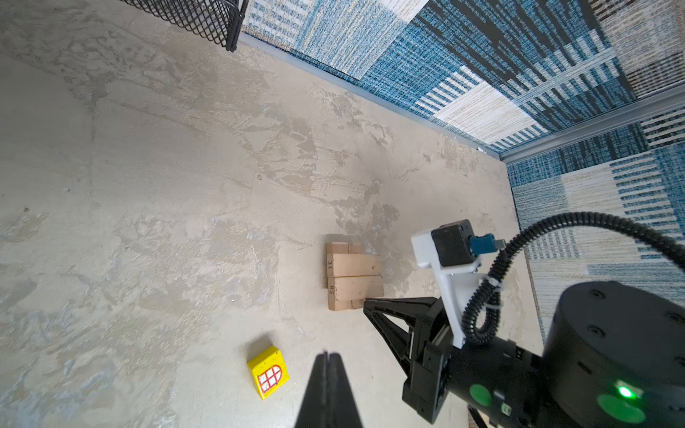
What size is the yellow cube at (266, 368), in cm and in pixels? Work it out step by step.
True span ~ 3.4 cm
Opposite edges: (257, 356), (279, 387)
Span in the image = sqrt((279 - 257)**2 + (387 - 356)**2) = 38 px
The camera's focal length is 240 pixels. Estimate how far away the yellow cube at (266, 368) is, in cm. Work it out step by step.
Depth = focal length * true span / span in the image = 240 * 3.4 / 38 = 21.5 cm
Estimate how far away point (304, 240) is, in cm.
29.4
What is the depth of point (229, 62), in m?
0.29
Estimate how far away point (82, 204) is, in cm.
19.5
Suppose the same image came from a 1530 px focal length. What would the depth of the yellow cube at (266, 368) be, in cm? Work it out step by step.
Depth = focal length * true span / span in the image = 1530 * 3.4 / 38 = 136.9 cm
